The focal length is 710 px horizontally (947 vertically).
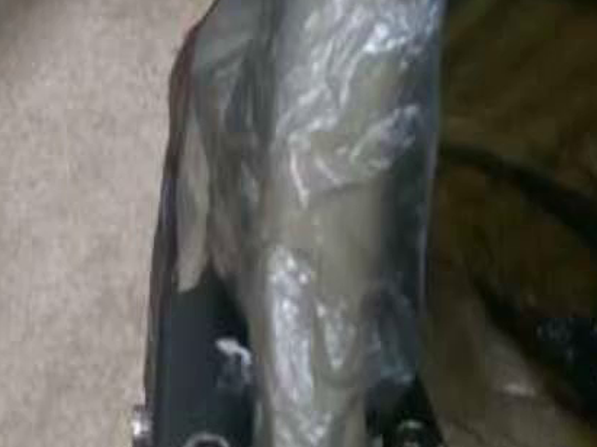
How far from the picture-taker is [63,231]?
0.583m

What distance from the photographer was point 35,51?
0.718m

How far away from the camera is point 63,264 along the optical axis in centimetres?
56.2

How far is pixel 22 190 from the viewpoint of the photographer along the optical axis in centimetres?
60.4
